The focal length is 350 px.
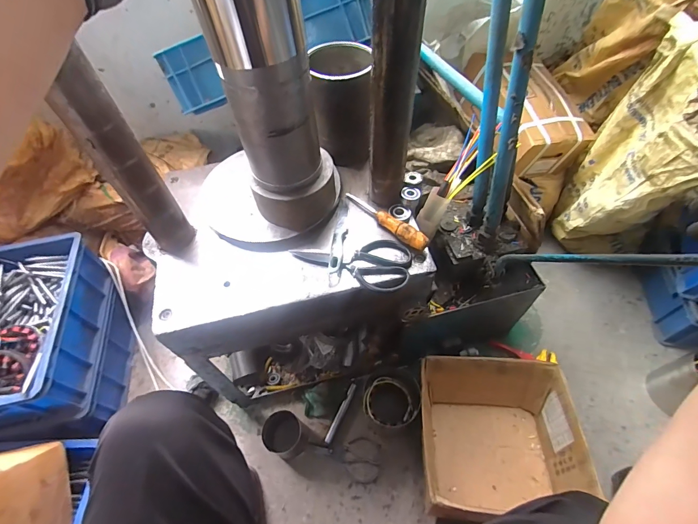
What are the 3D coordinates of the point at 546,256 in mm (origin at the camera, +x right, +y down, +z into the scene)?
(299, -8, 531)

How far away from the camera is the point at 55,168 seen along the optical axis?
0.958 meters

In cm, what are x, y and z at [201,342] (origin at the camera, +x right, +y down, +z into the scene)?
(-25.0, 13.6, 59.6)

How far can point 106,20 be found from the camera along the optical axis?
82.9 cm

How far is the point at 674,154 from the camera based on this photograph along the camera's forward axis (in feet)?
2.229

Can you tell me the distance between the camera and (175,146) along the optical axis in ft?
3.501

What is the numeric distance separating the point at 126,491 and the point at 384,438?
595 mm

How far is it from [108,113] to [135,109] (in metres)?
0.705

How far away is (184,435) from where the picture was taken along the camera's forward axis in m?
0.423

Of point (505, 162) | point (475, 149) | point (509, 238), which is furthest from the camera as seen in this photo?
point (509, 238)

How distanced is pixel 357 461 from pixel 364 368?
0.211 m

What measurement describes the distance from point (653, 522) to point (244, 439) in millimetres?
819

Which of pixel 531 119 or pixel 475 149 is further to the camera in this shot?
pixel 531 119

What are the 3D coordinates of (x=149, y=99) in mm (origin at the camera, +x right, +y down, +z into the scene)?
(-577, -470, 1017)

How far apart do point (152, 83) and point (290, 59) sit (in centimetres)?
78.9

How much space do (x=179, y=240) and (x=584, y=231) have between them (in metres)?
1.034

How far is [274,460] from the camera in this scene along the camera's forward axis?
835 millimetres

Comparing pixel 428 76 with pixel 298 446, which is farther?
pixel 428 76

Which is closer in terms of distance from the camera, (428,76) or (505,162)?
(505,162)

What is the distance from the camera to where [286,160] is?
53.0 centimetres

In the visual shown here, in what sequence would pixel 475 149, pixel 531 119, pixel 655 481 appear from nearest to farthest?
1. pixel 655 481
2. pixel 475 149
3. pixel 531 119

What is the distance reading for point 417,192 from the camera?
652 millimetres

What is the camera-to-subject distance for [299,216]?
0.589 metres
